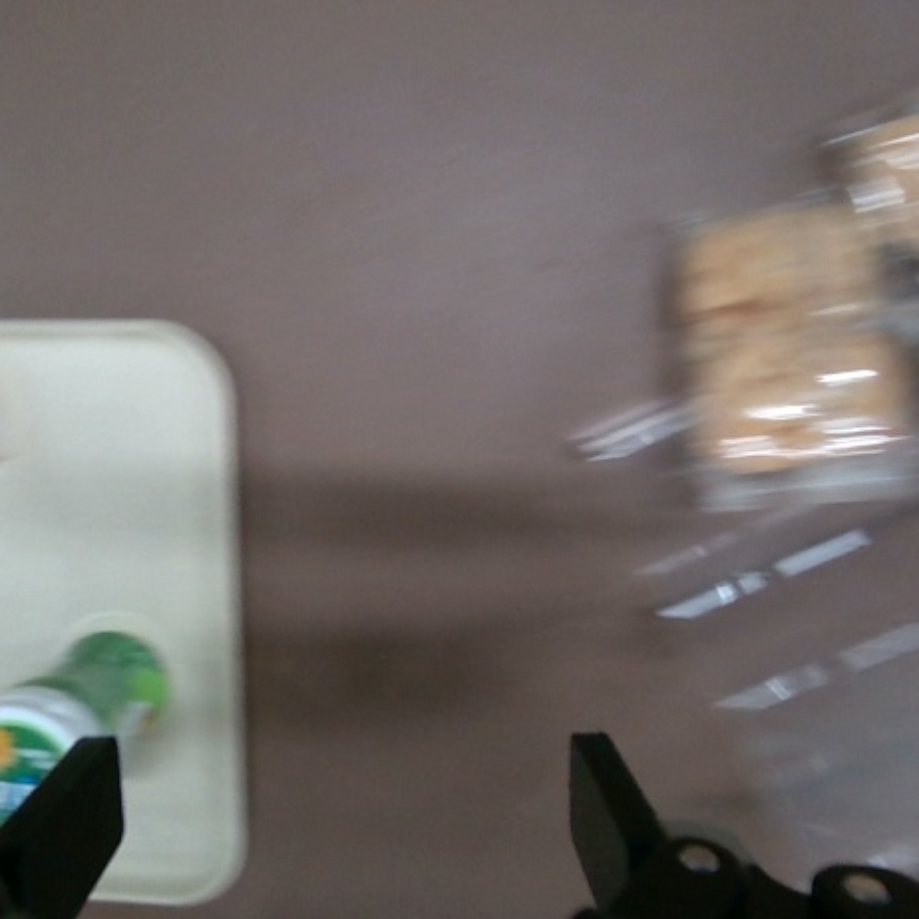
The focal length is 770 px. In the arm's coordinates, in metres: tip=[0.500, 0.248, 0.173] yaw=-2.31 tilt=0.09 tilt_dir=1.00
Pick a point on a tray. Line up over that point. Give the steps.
Tray: pixel (54, 478)
Where the gripper would land: (416, 540)
Error right in the image ≈ -0.161 m
Error up in the image ≈ 0.031 m
Image right, in the arm's axes = (cos(yaw), sin(yaw)) = (cos(-2.31), sin(-2.31)) = (-0.674, -0.739)
Image up, in the arm's axes = (-sin(yaw), cos(yaw)) = (0.739, -0.674)
Move = error right * image right + error up * image up = -0.161 * (-0.674, -0.739) + 0.031 * (0.739, -0.674) = (0.131, 0.098) m
New position = tip + move = (0.500, 0.248) + (0.131, 0.098) = (0.631, 0.346) m
Distance to move = sqrt(0.131^2 + 0.098^2) = 0.164 m
Lined up to begin with (within 0.02 m)? 0.164 >= 0.02, so no
